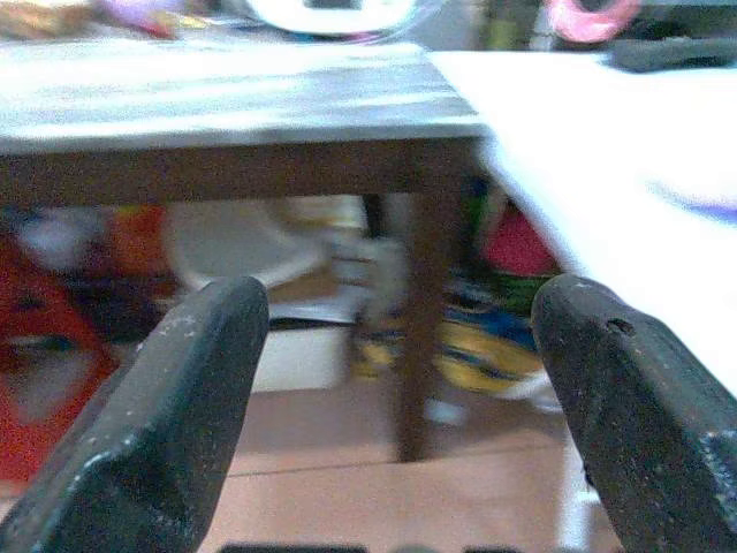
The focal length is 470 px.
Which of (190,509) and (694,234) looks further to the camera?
(694,234)

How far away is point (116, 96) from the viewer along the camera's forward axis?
516 mm

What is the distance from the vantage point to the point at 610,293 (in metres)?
0.09

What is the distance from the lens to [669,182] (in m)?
0.36

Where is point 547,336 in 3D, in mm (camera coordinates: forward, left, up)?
(97, -37, -13)

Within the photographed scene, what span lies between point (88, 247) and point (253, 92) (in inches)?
28.83

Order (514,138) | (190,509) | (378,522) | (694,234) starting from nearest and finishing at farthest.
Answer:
(190,509) < (694,234) < (514,138) < (378,522)

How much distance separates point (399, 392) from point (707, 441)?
0.77 meters

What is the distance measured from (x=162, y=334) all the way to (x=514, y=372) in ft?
2.87

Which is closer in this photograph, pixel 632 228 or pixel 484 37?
pixel 632 228

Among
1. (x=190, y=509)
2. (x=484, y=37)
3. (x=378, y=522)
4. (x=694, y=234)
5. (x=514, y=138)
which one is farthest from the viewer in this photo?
(x=484, y=37)

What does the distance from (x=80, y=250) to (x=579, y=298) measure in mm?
1168

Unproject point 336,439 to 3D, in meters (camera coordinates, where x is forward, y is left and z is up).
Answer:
(0.962, 0.066, -0.339)

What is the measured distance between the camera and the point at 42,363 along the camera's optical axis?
957 mm

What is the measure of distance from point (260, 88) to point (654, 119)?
1.429ft

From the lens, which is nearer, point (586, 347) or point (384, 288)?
point (586, 347)

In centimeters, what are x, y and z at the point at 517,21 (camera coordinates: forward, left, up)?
(92.2, -29.4, 49.9)

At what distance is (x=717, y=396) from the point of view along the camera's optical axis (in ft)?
0.20

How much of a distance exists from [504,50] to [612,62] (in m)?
0.33

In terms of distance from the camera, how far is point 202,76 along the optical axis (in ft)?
1.92

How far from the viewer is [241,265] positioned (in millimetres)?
937

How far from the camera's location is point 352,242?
104.3 cm

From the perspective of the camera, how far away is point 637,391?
2.63 inches
